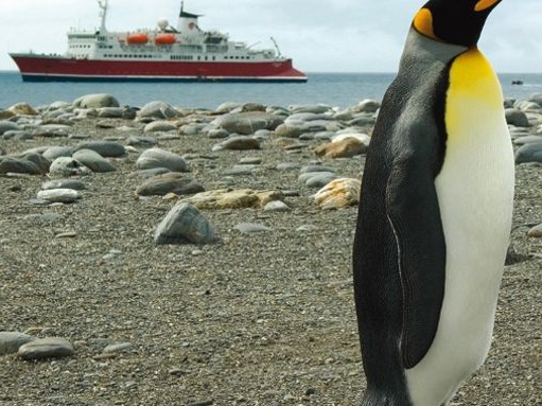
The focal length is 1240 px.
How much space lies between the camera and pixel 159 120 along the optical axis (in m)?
14.4

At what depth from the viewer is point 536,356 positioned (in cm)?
406

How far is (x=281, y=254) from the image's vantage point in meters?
6.01

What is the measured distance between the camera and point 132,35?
66670 millimetres

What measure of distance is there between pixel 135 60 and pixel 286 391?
62320mm

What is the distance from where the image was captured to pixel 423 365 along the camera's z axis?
312 centimetres

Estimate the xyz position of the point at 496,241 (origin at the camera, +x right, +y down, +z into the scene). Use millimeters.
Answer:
(581, 98, 3165)

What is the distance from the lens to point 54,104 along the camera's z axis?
19368mm

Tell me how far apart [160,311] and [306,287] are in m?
0.68

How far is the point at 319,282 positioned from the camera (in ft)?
17.7

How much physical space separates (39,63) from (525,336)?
65.2 m

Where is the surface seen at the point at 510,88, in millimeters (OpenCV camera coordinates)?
(14445, -6906, 74126)

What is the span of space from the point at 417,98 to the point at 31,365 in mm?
1821

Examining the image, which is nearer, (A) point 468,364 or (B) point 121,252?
(A) point 468,364

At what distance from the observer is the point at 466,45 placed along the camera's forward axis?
10.5 ft

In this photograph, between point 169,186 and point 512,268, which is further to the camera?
point 169,186

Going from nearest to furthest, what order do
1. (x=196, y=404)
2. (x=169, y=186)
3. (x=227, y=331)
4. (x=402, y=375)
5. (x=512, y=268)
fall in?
(x=402, y=375) → (x=196, y=404) → (x=227, y=331) → (x=512, y=268) → (x=169, y=186)

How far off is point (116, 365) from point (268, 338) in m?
0.58

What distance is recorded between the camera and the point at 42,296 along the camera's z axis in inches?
207

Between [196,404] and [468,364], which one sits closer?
[468,364]

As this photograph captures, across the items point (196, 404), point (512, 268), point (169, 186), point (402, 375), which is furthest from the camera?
point (169, 186)

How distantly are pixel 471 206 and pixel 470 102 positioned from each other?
264 mm

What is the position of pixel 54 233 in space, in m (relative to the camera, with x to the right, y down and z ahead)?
(-1.16, 0.17, 6.73)
